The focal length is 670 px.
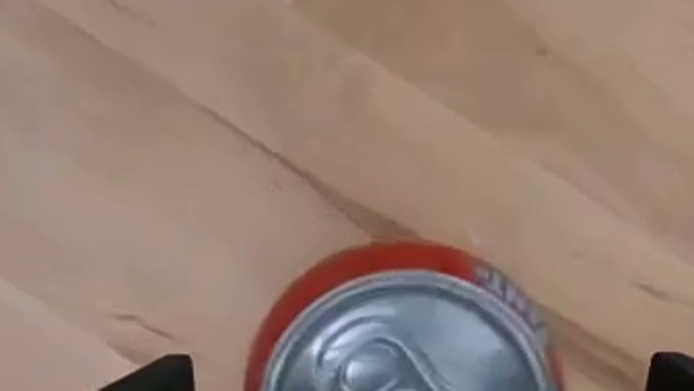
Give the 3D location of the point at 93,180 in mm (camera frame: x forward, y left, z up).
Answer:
(247, 91, 5)

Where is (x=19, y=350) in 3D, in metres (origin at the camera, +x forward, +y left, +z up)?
(0.243, 0.119, -0.057)

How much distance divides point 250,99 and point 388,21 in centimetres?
5.6

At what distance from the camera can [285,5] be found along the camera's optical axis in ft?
0.813

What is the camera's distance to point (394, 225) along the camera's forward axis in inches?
9.38

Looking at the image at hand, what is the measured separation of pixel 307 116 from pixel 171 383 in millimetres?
160

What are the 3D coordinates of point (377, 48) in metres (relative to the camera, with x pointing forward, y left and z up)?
(0.244, -0.011, 0.051)

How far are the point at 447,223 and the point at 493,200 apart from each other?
0.70 inches

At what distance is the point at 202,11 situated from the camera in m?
0.250

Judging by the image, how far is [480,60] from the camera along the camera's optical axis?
24.1 cm

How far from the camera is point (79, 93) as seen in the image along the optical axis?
250mm

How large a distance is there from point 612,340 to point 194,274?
0.150 metres

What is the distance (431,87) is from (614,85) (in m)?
0.064

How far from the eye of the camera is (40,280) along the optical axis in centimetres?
24.5

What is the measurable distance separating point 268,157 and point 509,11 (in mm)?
99

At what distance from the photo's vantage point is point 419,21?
24.4cm

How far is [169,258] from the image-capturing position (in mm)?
243

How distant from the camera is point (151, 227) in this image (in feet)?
0.801
